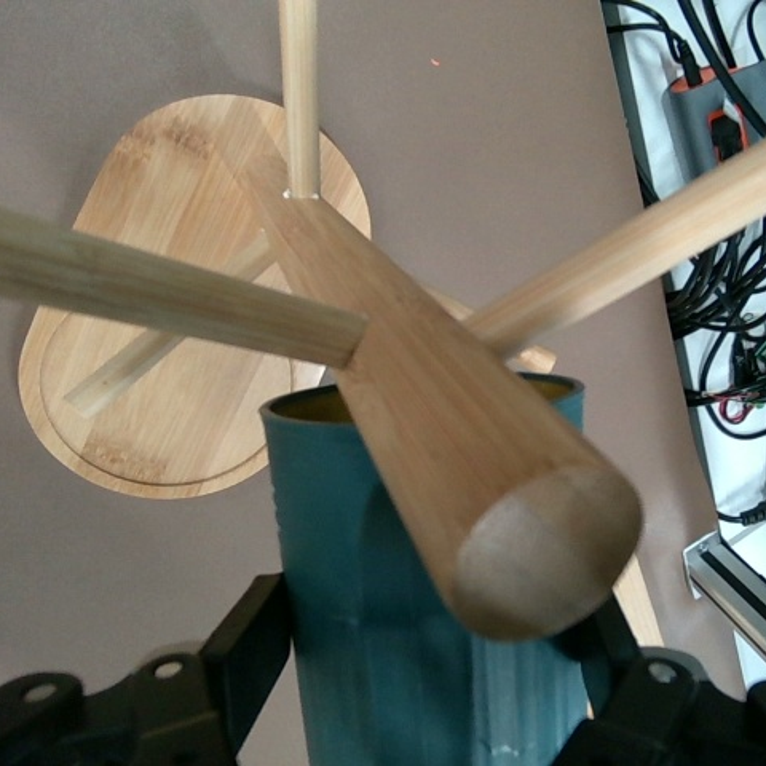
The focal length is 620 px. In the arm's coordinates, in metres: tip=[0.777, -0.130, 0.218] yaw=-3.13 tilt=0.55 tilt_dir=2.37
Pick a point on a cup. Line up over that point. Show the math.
Cup: at (374, 624)
Spot straight below the gripper: (295, 342)
Offset right in the picture ≈ -0.021 m (measured parallel to the ground, though from here the point appears right of the landing spot)
Offset up in the picture ≈ 0.044 m (measured parallel to the ground, though from here the point appears below the landing spot)
Picture right, in the arm's axes = (cos(yaw), sin(yaw)) = (cos(-3.13), sin(-3.13)) = (-1.000, -0.012)
Picture up, in the arm's axes = (-sin(yaw), cos(yaw)) = (0.012, -1.000)
Move = offset right × picture right + offset up × picture up = -0.021 × (-1.000, -0.012) + 0.044 × (0.012, -1.000) = (0.022, -0.044) m
New position = tip + move = (0.777, -0.130) + (0.022, -0.044) = (0.799, -0.174) m
Distance to move = √(0.022² + (-0.044)²) = 0.049 m
Lined up to begin with (within 0.02 m)? 0.049 ≥ 0.02, so no
